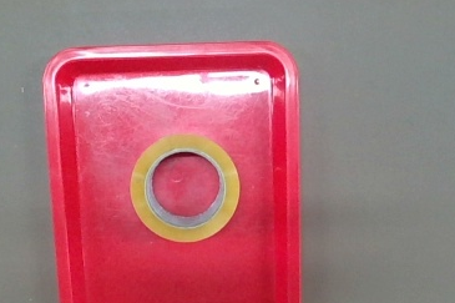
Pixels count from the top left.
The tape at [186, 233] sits 50.2 centimeters from the camera.
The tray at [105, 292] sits 55.8 centimeters from the camera.
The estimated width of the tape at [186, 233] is 11.1 centimeters.
